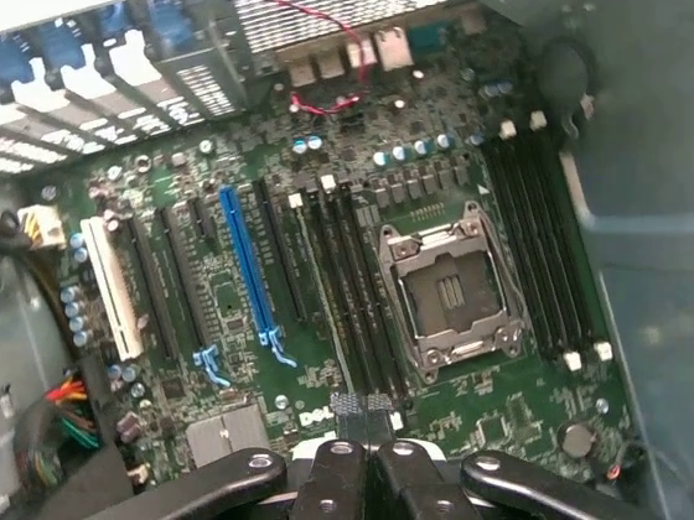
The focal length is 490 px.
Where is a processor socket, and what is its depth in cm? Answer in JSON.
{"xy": [450, 290], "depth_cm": 31.0}
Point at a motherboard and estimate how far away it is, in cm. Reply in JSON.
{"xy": [270, 260], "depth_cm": 30.7}
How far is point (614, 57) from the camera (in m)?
0.243
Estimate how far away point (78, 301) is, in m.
0.299
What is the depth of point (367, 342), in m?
0.304
